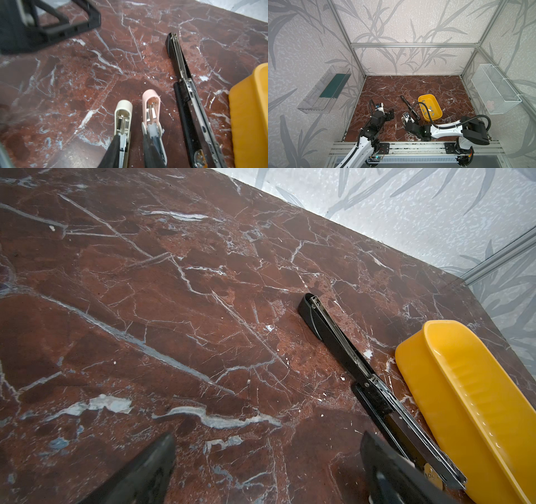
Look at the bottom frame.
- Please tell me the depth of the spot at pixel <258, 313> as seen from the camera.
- 269 mm
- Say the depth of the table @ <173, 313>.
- 224 mm
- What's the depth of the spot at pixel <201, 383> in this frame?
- 198 mm
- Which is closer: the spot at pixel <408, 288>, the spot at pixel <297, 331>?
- The spot at pixel <297, 331>
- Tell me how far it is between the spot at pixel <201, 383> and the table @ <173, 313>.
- 85 mm
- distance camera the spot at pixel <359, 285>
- 399 mm
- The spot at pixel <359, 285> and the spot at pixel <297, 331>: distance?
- 214 mm
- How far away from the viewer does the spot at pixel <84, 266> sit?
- 212 mm
